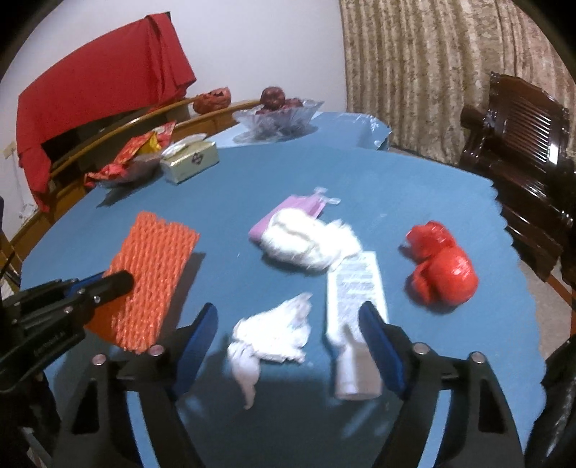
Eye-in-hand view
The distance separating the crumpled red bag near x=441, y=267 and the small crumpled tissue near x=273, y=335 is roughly 13.2 cm.
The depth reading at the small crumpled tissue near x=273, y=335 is 13.8 cm.
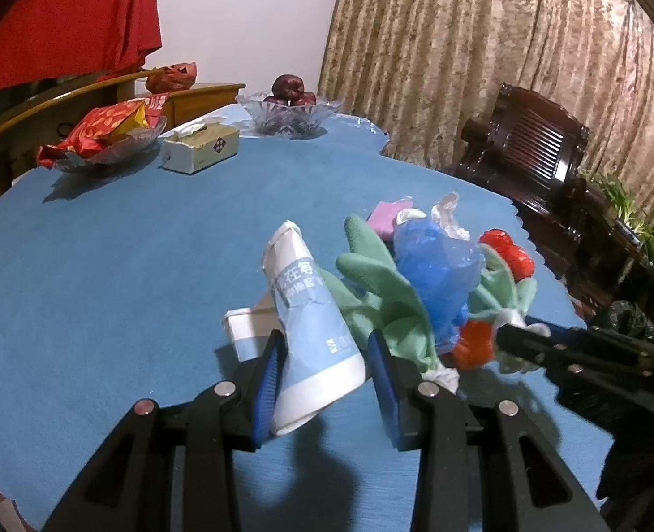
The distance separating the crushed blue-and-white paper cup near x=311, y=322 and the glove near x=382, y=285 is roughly 5.7 cm.
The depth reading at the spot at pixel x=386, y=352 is 9.6 cm.
